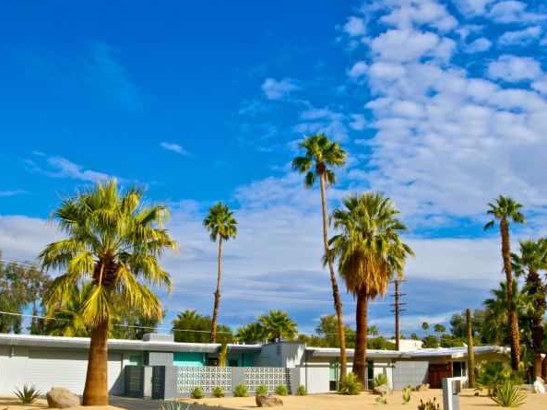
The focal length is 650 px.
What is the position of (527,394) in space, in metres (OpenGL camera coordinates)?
(12.92, -9.68, -32.78)

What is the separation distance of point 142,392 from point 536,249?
102 feet

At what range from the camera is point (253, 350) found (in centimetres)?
4110

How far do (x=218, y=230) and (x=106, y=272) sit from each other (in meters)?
27.2

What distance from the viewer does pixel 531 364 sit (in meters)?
48.0

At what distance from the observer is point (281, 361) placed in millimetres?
38785

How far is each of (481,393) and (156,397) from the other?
17.0 metres

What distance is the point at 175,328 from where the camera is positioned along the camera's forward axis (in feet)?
211

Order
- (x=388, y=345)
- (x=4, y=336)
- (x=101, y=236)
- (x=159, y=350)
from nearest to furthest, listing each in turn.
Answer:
(x=101, y=236), (x=4, y=336), (x=159, y=350), (x=388, y=345)

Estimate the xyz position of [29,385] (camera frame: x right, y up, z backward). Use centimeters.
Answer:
(-1249, -928, -3355)

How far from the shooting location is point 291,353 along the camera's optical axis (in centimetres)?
3896

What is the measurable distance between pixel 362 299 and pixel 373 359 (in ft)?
35.8

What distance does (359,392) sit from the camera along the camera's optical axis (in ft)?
115

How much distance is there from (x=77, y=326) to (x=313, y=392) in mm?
15664

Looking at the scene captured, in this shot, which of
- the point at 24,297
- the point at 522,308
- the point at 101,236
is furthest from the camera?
the point at 24,297

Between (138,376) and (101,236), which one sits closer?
(101,236)

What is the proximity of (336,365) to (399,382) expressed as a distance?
511 cm

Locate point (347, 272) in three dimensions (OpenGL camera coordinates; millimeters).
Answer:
(4115, -3757, -36081)

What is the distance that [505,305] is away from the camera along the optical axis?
159ft

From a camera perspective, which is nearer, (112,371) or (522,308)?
(112,371)

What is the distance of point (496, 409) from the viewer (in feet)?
79.5

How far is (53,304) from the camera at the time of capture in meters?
21.7
